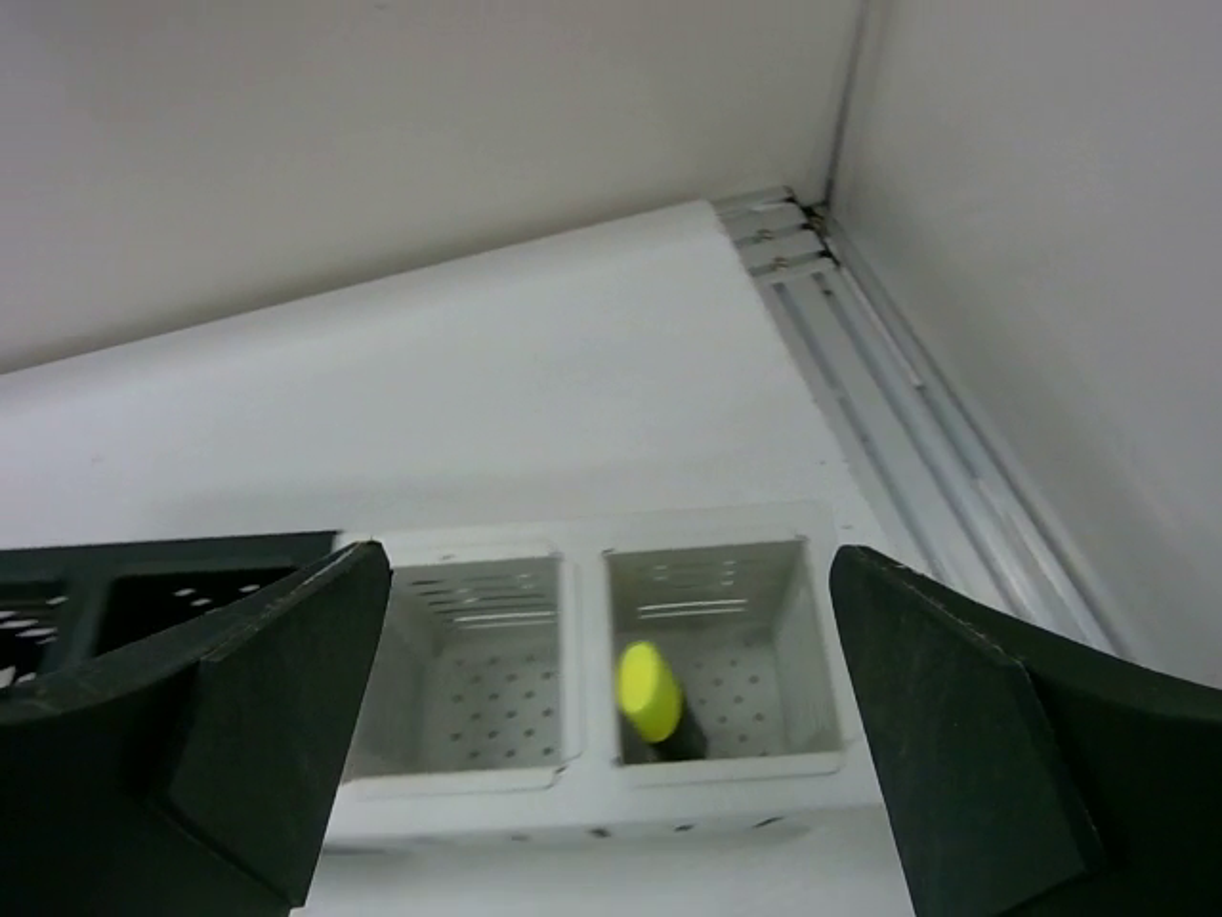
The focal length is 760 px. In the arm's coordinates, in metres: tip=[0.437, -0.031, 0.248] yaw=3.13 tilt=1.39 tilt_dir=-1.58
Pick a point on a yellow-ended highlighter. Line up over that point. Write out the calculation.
Yellow-ended highlighter: pixel (655, 707)
Where the gripper would land: (623, 698)
Gap right in the image ≈ 0.010 m
Gap up in the image ≈ -0.004 m
Image right, in the arm's axes = (cos(yaw), sin(yaw)) = (cos(3.13), sin(3.13)) = (-1.000, 0.012)
Image up, in the arm's axes = (-sin(yaw), cos(yaw)) = (-0.012, -1.000)
Move = gap right · image right + gap up · image up = 0.010 · (-1.000, 0.012) + (-0.004) · (-0.012, -1.000) = (-0.010, 0.004) m
Target = tip + move = (0.437, -0.031) + (-0.010, 0.004) = (0.427, -0.027) m
Length of the move = √((-0.010)² + 0.004²) = 0.011 m
Already lined up (within 0.02 m)? 0.011 < 0.02, so yes
